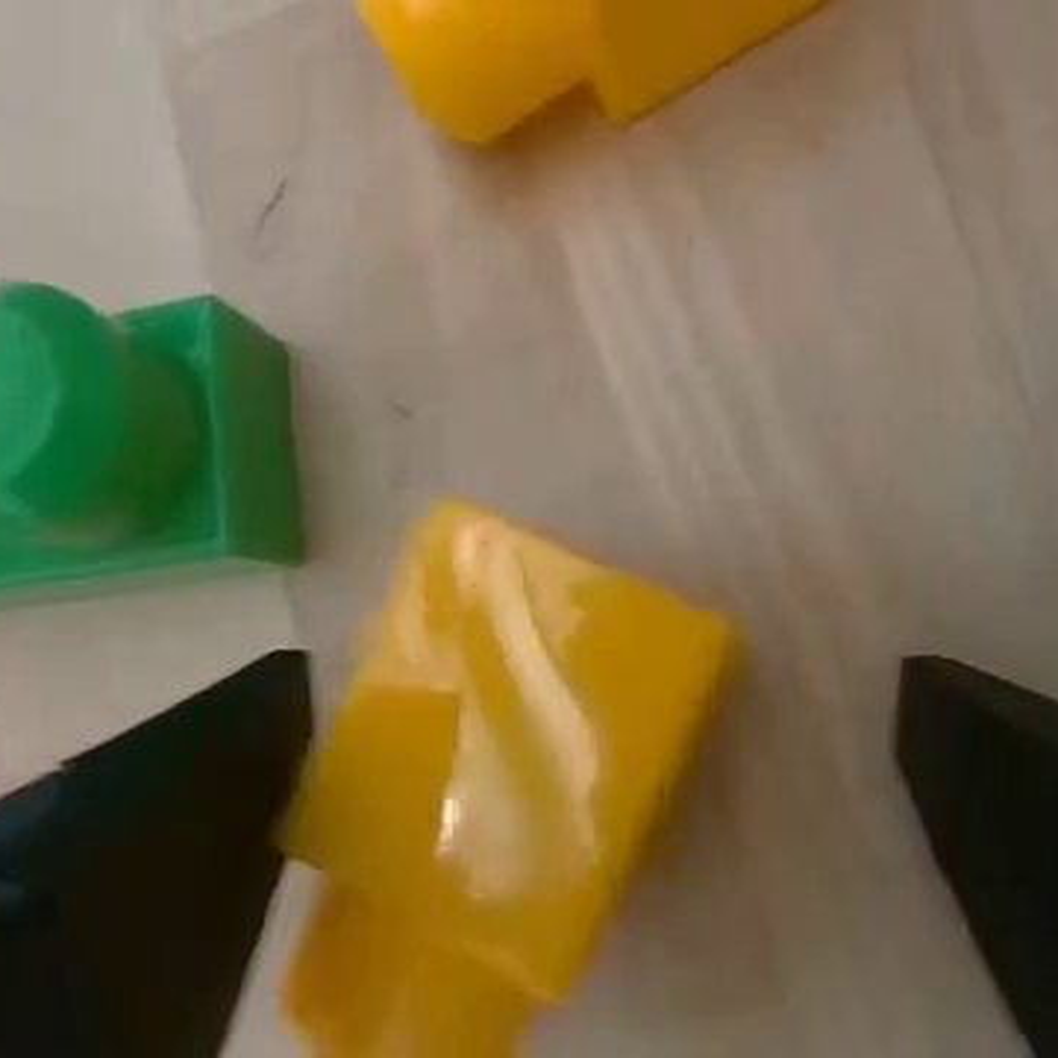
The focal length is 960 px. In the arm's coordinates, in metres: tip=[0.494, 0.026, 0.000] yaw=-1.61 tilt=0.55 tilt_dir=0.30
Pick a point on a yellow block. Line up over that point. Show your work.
Yellow block: at (501, 771)
Going straight down, the gripper lands at: (618, 703)
Error right in the image ≈ -0.007 m
Error up in the image ≈ -0.006 m
Image right, in the arm's axes = (cos(yaw), sin(yaw)) = (cos(-1.61), sin(-1.61)) = (-0.039, -0.999)
Image up, in the arm's axes = (-sin(yaw), cos(yaw)) = (0.999, -0.039)
Move = error right · image right + error up · image up = -0.007 · (-0.039, -0.999) + (-0.006) · (0.999, -0.039) = (-0.006, 0.007) m
Target = tip + move = (0.494, 0.026) + (-0.006, 0.007) = (0.488, 0.033) m
Distance to move = √((-0.006)² + 0.007²) = 0.009 m
Already lined up (within 0.02 m)? 0.009 < 0.02, so yes
